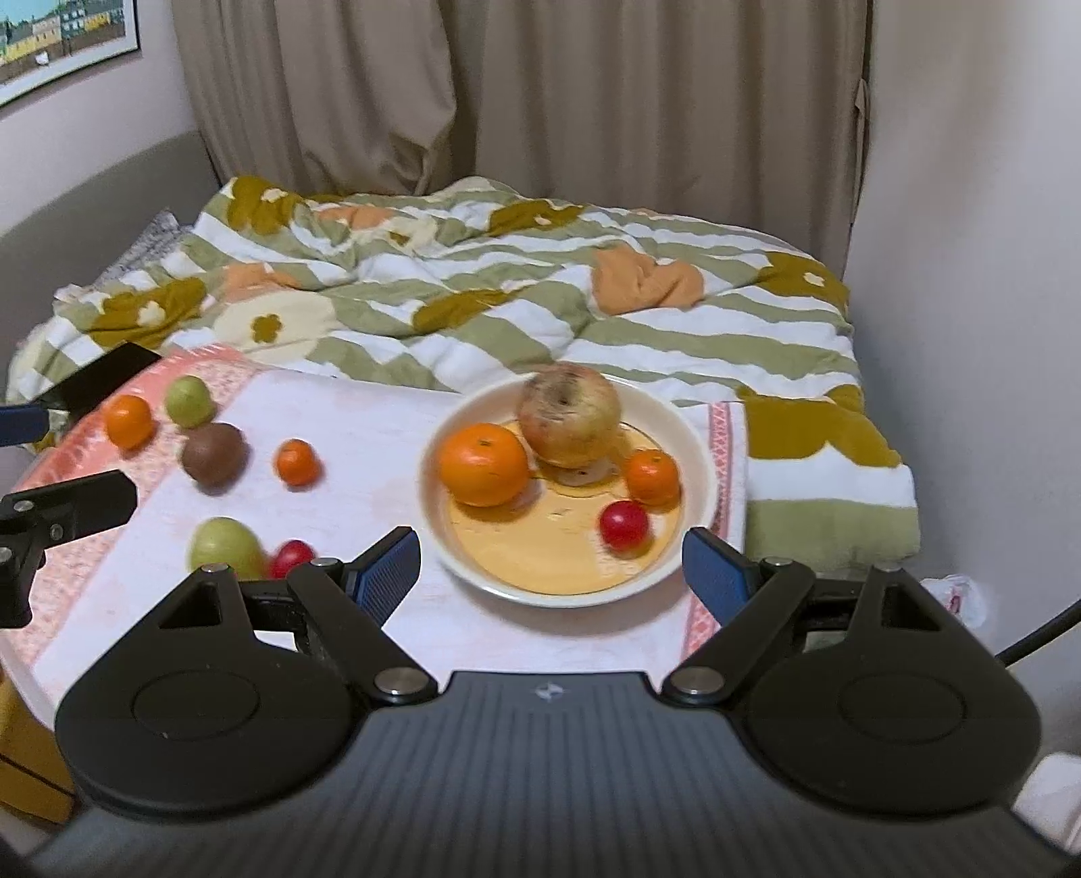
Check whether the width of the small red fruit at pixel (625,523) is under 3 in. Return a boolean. true
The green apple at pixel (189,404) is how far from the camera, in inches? 15.6 in
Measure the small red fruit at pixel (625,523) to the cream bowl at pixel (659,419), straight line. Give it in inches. 4.1 in
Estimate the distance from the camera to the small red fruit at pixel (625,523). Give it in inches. 11.8 in
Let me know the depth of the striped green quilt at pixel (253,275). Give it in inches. 38.5 in
